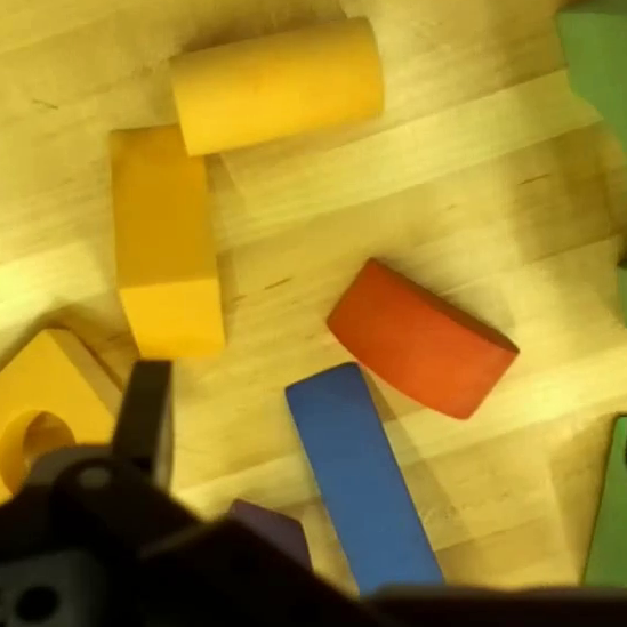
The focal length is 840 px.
How much jaw opening does the smooth orange rectangular block at (161, 181) require? [centimeters] About 3.7 cm.
Does the smooth orange rectangular block at (161, 181) or the blue block at (334, 412) sit farther from the camera? The blue block.
What would the smooth orange rectangular block at (161, 181) measure tip to tip? [centimeters] About 9.6 cm.
How far does the smooth orange rectangular block at (161, 181) sit from the blue block at (334, 412)? [centimeters] About 13.0 cm.
